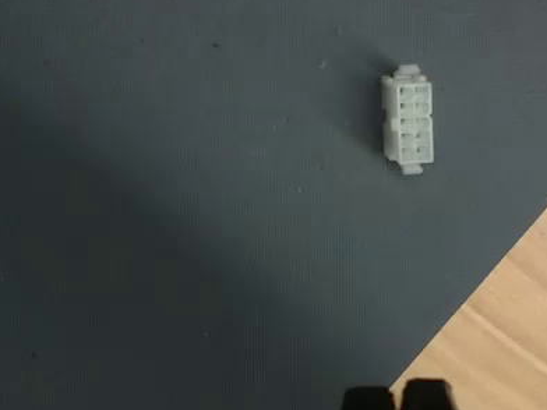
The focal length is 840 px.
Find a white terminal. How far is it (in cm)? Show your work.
Location: (406, 88)
Edges: (406, 66), (410, 175)
Span in pixels = √((410 - 406)² + (175 - 66)²) = 109 px
Real span ≈ 3.2 cm
Depth = focal length × real span / span in pixels = 840 × 3.2 / 109 = 24.7 cm
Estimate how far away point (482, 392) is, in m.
0.285
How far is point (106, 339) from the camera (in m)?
0.266
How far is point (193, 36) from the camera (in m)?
0.250
